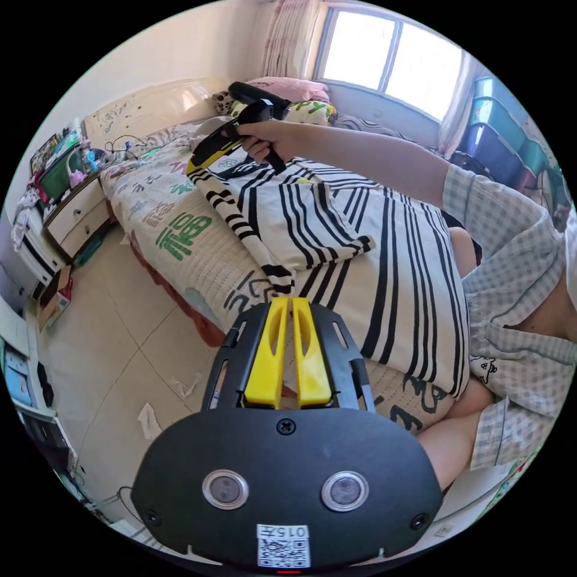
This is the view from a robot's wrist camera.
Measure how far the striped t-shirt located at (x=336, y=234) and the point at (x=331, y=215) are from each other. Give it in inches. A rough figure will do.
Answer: About 2 inches, straight-line.
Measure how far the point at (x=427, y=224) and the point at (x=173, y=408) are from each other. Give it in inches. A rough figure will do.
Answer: About 41 inches, straight-line.
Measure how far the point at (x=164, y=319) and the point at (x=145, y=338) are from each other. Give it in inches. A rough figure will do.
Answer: About 5 inches, straight-line.
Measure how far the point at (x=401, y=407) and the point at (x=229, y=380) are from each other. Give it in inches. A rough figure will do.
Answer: About 8 inches, straight-line.
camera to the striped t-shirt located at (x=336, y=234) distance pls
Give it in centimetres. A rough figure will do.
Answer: Estimated at 26 centimetres.
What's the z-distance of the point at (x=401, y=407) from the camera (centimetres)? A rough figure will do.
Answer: I'd say 15 centimetres.
